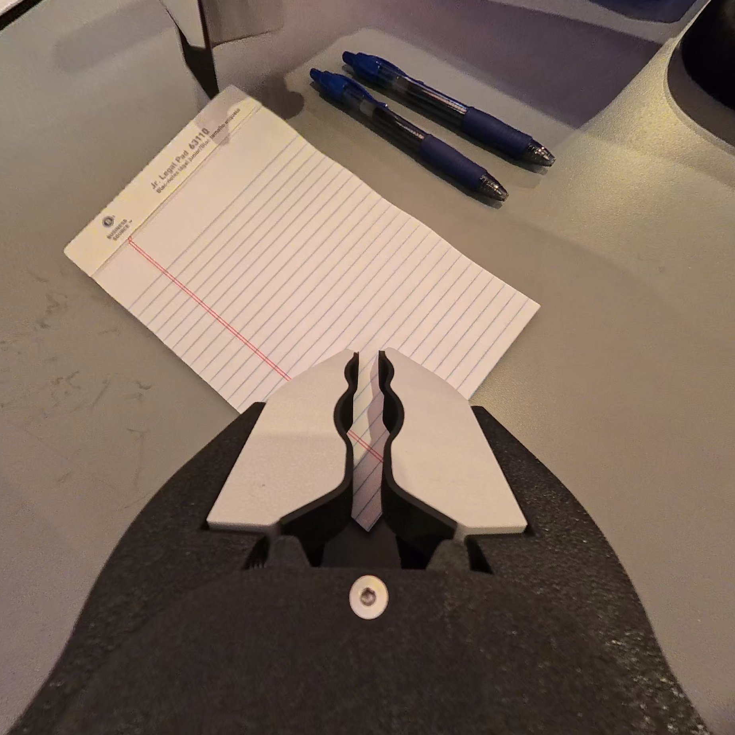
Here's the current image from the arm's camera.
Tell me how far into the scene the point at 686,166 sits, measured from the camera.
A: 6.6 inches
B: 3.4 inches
A
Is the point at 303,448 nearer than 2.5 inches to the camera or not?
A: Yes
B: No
B
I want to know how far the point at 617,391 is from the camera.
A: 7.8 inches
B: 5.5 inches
B
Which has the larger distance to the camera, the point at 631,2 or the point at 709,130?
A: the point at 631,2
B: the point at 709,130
A
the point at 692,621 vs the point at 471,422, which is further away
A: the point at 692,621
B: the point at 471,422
A
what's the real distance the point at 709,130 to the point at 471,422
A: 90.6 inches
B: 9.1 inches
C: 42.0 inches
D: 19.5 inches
B
